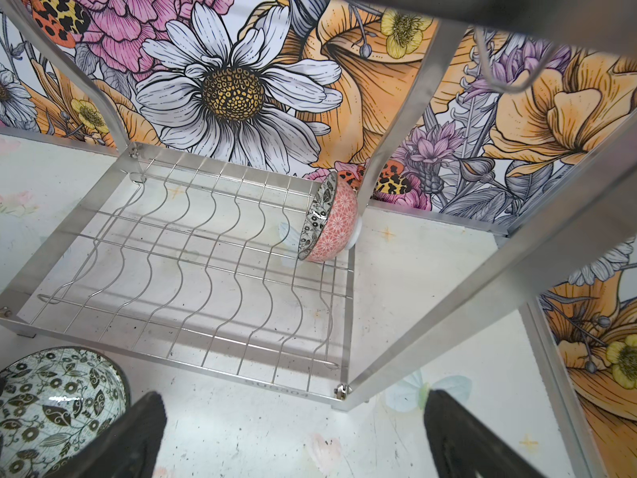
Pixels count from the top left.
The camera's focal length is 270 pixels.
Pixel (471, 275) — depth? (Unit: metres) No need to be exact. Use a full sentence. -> The z-distance from the camera to pixel (471, 275) is 0.12 metres.
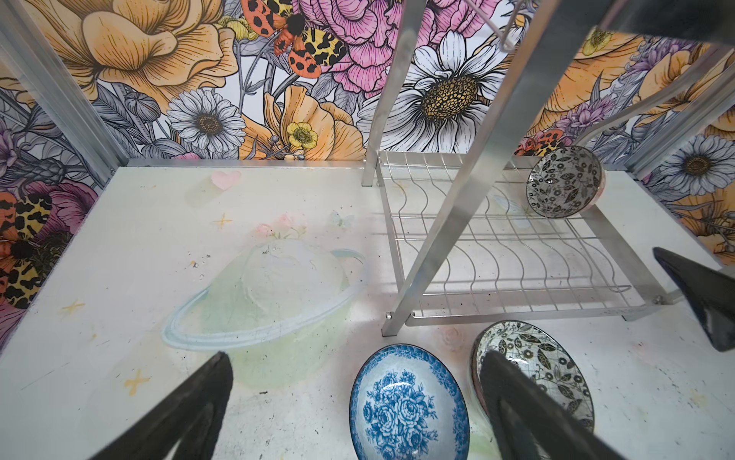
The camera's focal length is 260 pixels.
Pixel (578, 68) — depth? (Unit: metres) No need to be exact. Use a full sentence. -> The z-distance from the camera to pixel (578, 68) is 0.47 metres.
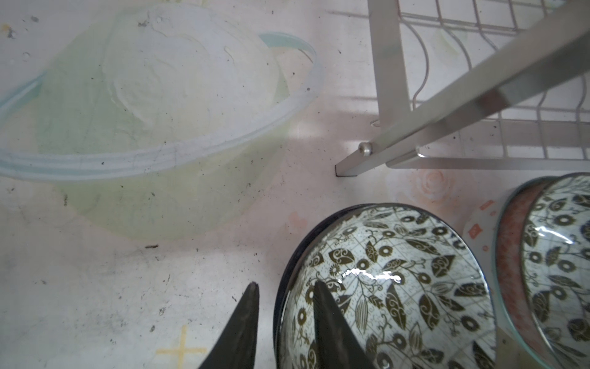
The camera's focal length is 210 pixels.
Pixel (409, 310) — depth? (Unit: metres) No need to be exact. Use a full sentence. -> The z-distance from the camera to pixel (409, 310) is 0.14 metres.
